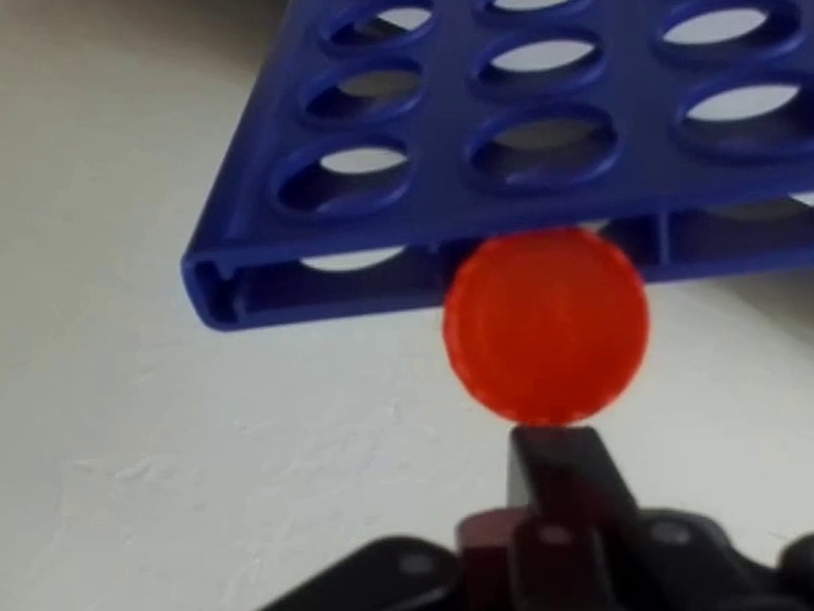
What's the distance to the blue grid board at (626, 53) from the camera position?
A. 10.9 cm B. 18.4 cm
B. 18.4 cm
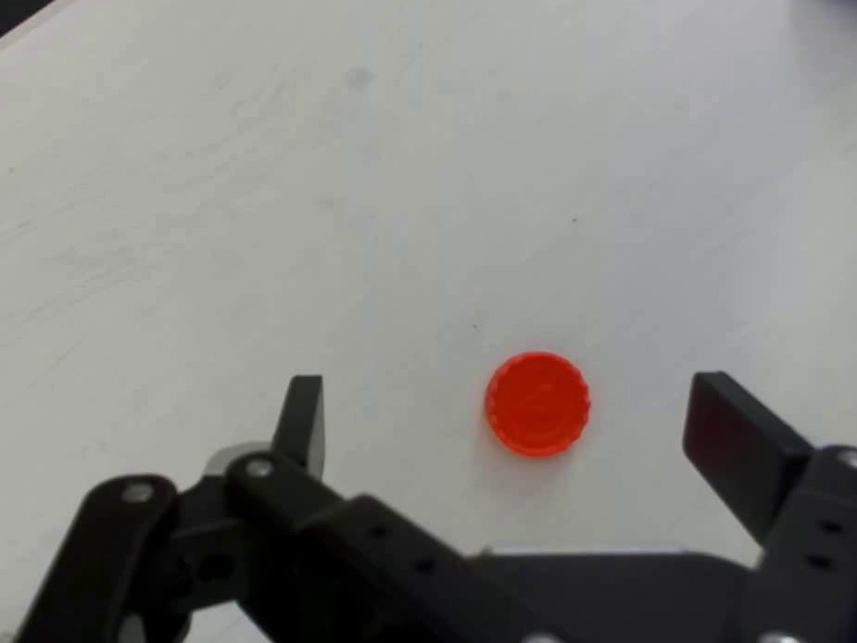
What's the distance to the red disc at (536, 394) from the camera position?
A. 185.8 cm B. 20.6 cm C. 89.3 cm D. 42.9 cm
B. 20.6 cm
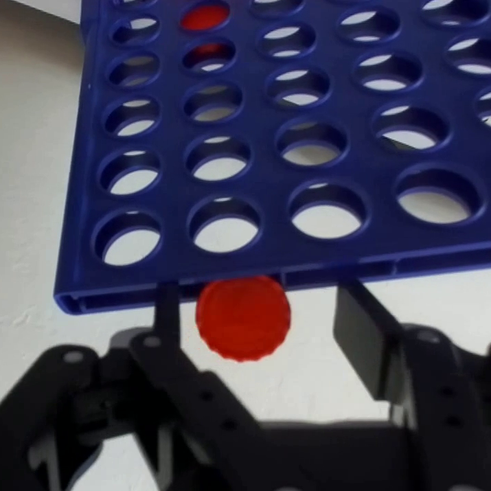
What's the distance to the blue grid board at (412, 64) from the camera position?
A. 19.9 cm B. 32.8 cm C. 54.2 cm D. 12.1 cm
A. 19.9 cm
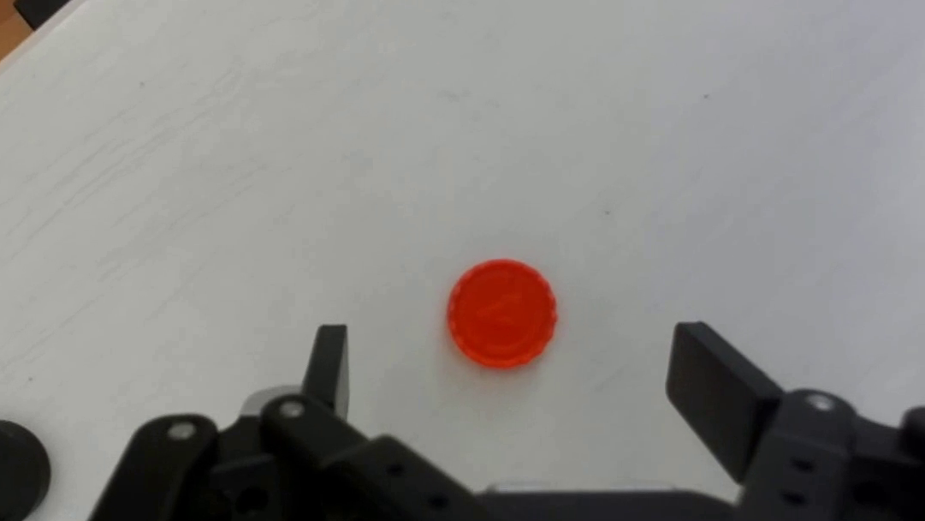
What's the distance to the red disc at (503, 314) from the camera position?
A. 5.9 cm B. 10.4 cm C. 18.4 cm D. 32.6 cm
C. 18.4 cm
